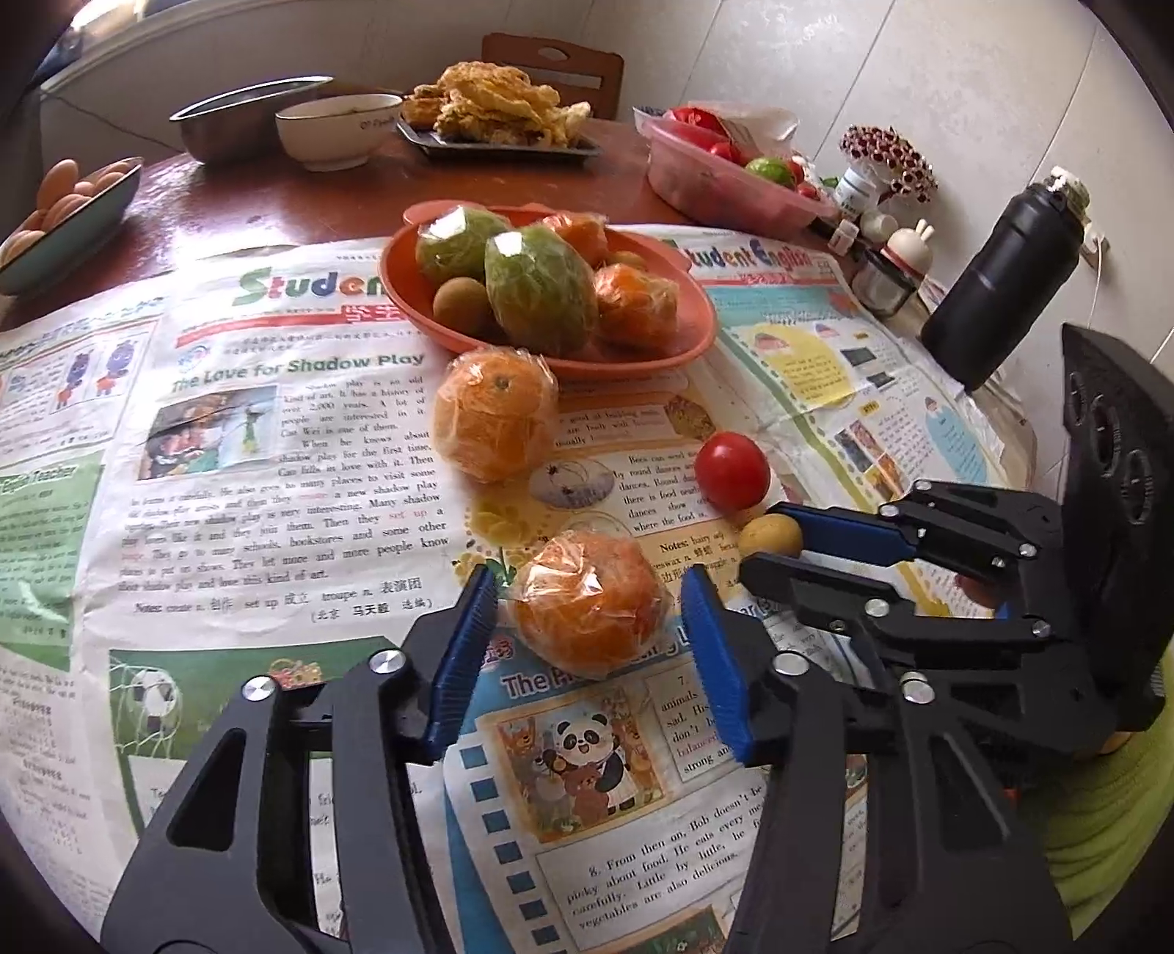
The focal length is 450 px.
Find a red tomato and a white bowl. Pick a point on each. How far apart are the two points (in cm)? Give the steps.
Red tomato: at (731, 468), depth ≈ 15.5 cm
White bowl: at (332, 133), depth ≈ 23.4 cm
Difference across the image ≈ 35.7 cm
Depth difference = 23.4 - 15.5 = 7.9 cm
Straight-line distance = √(difference across the image² + depth difference²) = √(35.7² + 7.9²) = 36.6 cm
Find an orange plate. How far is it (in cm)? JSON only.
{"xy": [698, 310], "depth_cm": 21.1}
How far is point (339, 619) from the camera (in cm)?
10.8
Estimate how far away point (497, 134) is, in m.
0.349
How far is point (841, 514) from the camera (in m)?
0.148
